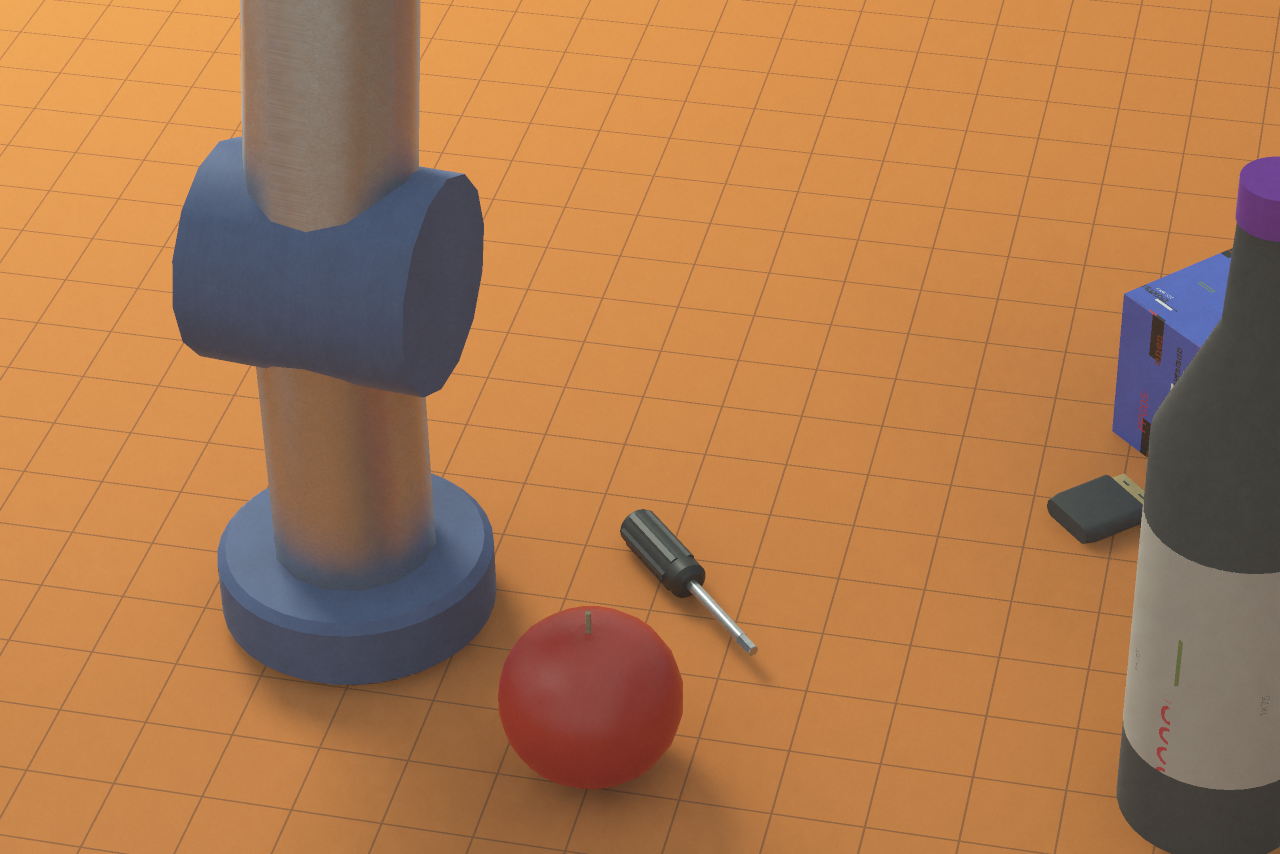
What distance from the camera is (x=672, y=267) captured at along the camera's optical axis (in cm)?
167.4

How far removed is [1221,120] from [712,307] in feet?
1.070

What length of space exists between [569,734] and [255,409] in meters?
0.331

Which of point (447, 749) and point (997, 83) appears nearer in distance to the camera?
point (447, 749)

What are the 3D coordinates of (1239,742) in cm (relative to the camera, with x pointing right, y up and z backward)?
(23.4, -12.3, -128.5)

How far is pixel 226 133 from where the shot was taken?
1.785 metres

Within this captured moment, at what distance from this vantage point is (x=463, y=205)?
1.350 meters

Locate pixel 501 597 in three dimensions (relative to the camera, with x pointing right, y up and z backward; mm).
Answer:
(-62, -76, -1465)

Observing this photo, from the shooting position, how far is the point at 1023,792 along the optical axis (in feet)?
4.457

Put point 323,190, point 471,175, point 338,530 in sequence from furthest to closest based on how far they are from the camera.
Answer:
1. point 471,175
2. point 338,530
3. point 323,190

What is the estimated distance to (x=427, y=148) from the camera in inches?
69.65

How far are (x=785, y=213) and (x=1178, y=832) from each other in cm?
49.8

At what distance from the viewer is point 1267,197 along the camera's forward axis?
1.164m

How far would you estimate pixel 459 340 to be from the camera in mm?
1375

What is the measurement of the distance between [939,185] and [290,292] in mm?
516

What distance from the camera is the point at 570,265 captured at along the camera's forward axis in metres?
1.677

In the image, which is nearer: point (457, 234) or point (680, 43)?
point (457, 234)
